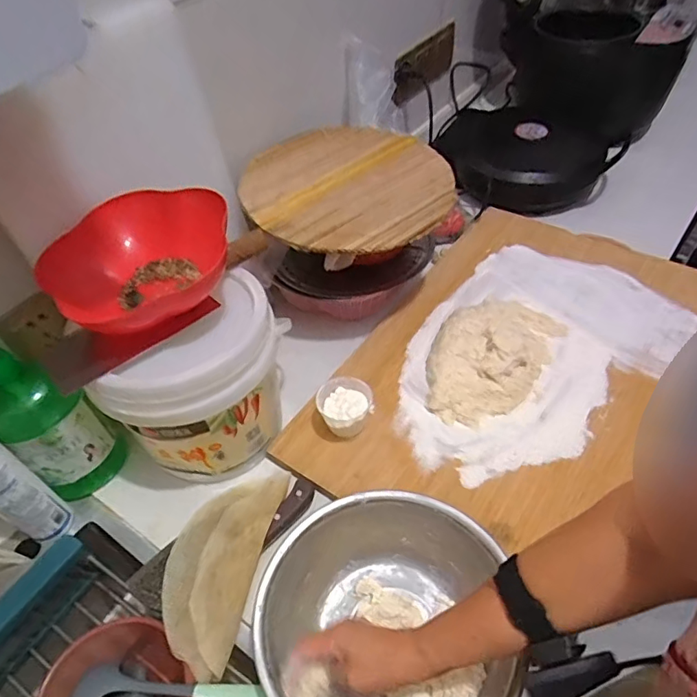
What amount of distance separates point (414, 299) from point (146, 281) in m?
0.472

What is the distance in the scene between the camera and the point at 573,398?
75.0cm

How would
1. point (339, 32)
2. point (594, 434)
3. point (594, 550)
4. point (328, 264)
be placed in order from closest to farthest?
point (594, 550), point (594, 434), point (328, 264), point (339, 32)

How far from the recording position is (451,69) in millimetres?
1330

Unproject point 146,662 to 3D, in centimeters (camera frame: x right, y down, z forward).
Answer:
(-25.7, 40.0, 61.4)

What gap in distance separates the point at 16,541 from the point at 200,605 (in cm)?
29.4

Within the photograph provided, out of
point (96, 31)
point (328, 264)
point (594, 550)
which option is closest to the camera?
point (594, 550)

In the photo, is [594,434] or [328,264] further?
[328,264]

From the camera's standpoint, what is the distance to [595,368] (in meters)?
0.784

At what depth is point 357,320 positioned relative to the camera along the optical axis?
0.925 m

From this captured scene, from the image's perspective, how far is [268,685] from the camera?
450mm

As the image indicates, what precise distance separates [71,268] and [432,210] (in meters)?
0.467

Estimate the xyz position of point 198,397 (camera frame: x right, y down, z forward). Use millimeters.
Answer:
(-160, 56, 551)

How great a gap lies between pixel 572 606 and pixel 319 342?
0.605m

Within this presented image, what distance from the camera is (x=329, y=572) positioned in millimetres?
576

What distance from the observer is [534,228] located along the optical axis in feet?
3.448

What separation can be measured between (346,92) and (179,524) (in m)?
0.788

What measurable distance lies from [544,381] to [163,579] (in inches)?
23.33

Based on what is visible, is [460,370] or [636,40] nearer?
[460,370]

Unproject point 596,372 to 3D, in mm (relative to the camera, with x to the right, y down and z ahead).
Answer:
(372, 40, 781)

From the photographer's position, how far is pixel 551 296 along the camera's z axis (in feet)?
2.932

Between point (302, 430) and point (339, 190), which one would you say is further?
point (339, 190)

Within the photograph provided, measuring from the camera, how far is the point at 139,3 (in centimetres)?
62.8
